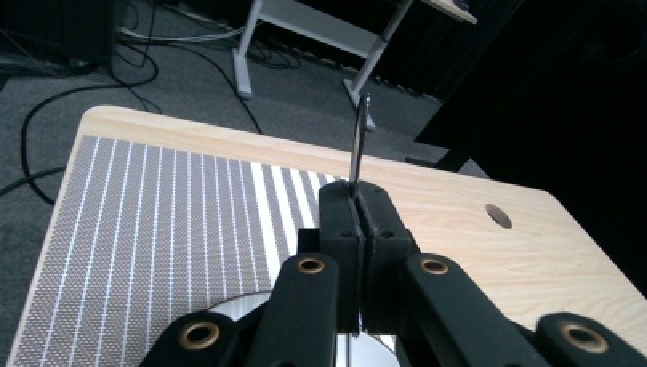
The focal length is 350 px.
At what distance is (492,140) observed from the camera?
177.9cm

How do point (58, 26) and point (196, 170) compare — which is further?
point (58, 26)

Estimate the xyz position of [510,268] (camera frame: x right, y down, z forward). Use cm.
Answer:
(24.4, 11.1, 45.5)

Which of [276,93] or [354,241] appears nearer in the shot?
[354,241]

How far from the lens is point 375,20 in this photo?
215.8 cm

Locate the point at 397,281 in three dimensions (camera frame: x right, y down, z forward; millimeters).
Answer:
(17, 22, 78)

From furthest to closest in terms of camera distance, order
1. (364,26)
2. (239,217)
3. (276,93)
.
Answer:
(364,26), (276,93), (239,217)

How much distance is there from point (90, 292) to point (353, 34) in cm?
204.8

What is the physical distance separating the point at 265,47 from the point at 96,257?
6.980 feet

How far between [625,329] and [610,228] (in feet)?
3.193

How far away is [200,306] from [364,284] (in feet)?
0.656

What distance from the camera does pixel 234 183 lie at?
34.0 centimetres

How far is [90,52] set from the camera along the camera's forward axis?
1244mm

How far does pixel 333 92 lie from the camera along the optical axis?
215.8cm

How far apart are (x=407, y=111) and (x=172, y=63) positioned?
1.545 meters

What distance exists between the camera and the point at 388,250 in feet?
0.254

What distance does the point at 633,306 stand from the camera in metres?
0.533

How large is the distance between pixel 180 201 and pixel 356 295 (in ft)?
0.828

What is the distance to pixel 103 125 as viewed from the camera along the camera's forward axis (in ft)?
1.039

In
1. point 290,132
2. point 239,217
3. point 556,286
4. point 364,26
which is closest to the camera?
point 239,217

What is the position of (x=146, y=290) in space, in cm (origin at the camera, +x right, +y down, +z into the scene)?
(-12.2, 7.4, 23.5)

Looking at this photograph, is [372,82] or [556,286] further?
[372,82]

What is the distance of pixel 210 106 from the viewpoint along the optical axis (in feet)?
4.966
